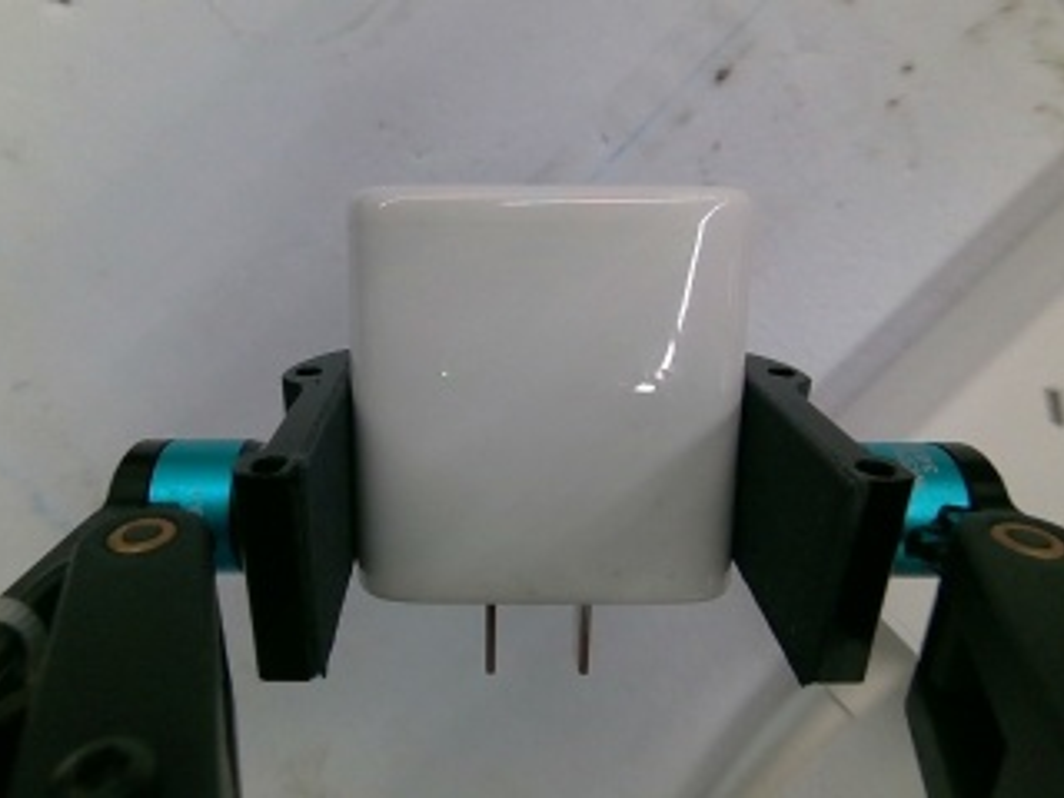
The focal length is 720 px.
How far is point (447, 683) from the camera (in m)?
0.17
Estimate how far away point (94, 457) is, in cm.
16.7
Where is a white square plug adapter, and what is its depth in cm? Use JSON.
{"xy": [546, 354], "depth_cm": 8.8}
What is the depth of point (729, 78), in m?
0.16
